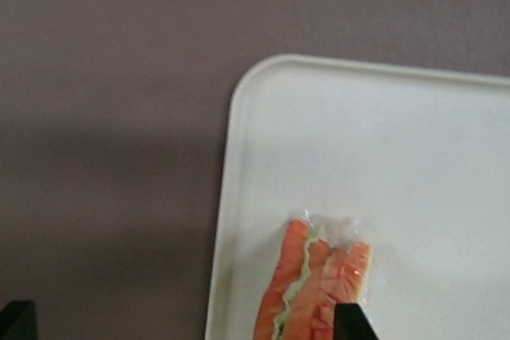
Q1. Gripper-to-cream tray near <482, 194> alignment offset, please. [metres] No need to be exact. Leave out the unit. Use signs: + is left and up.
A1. (-0.16, +0.00)

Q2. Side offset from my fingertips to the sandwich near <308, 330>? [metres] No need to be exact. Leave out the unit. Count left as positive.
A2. -0.05

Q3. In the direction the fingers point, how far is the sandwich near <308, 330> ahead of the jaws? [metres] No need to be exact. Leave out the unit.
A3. 0.08

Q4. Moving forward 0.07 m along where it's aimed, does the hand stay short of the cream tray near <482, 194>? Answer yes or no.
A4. yes

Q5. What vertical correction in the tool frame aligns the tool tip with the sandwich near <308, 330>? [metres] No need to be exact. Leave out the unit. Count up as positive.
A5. -0.05

